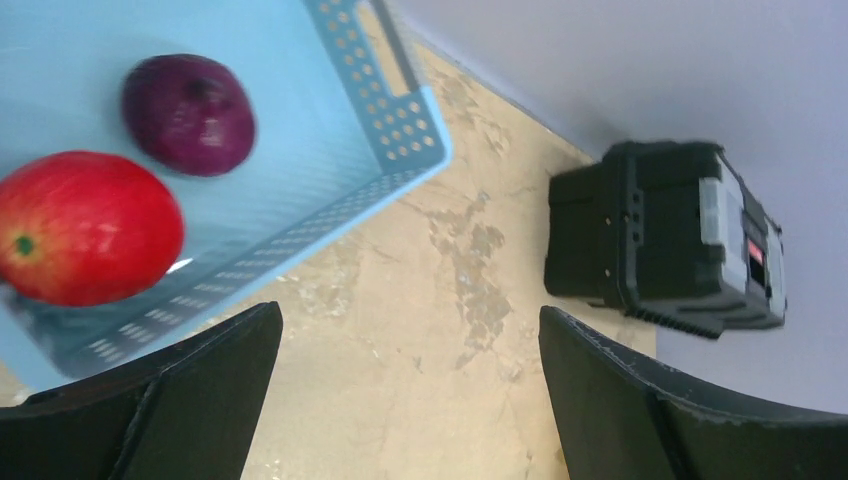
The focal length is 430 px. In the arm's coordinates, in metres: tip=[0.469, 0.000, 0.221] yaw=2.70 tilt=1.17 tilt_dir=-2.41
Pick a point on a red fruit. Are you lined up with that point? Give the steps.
Red fruit: at (92, 232)
Spot straight below the gripper: (215, 315)
Offset right in the image ≈ -0.081 m
Offset up in the image ≈ 0.035 m
Image right, in the arm's axes = (cos(yaw), sin(yaw)) = (cos(2.70), sin(2.70)) = (-0.904, 0.427)
Image up, in the arm's axes = (-sin(yaw), cos(yaw)) = (-0.427, -0.904)
Move = offset right * image right + offset up * image up = -0.081 * (-0.904, 0.427) + 0.035 * (-0.427, -0.904) = (0.058, -0.066) m
Goal = tip + move = (0.469, 0.000) + (0.058, -0.066) = (0.527, -0.066) m
Length of the move = sqrt(0.058^2 + (-0.066)^2) = 0.088 m
Lined up (within 0.02 m)? 0.088 >= 0.02, so no
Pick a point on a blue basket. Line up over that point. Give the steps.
Blue basket: at (354, 142)
Spot straight below the gripper: (215, 315)
Offset right in the image ≈ 0.103 m
Offset up in the image ≈ 0.155 m
Image right, in the arm's axes = (cos(yaw), sin(yaw)) = (cos(2.70), sin(2.70)) = (-0.904, 0.427)
Image up, in the arm's axes = (-sin(yaw), cos(yaw)) = (-0.427, -0.904)
Move = offset right * image right + offset up * image up = 0.103 * (-0.904, 0.427) + 0.155 * (-0.427, -0.904) = (-0.159, -0.096) m
Goal = tip + move = (0.469, 0.000) + (-0.159, -0.096) = (0.310, -0.096) m
Length of the move = sqrt((-0.159)^2 + (-0.096)^2) = 0.186 m
Lined up already (within 0.02 m)? 0.186 >= 0.02, so no
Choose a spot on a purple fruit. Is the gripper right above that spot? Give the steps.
Purple fruit: at (189, 120)
Spot straight below the gripper: (215, 315)
Offset right in the image ≈ -0.042 m
Offset up in the image ≈ 0.110 m
Image right, in the arm's axes = (cos(yaw), sin(yaw)) = (cos(2.70), sin(2.70)) = (-0.904, 0.427)
Image up, in the arm's axes = (-sin(yaw), cos(yaw)) = (-0.427, -0.904)
Move = offset right * image right + offset up * image up = -0.042 * (-0.904, 0.427) + 0.110 * (-0.427, -0.904) = (-0.009, -0.117) m
Goal = tip + move = (0.469, 0.000) + (-0.009, -0.117) = (0.460, -0.117) m
Length of the move = sqrt((-0.009)^2 + (-0.117)^2) = 0.117 m
Lined up (within 0.02 m)? 0.117 >= 0.02, so no
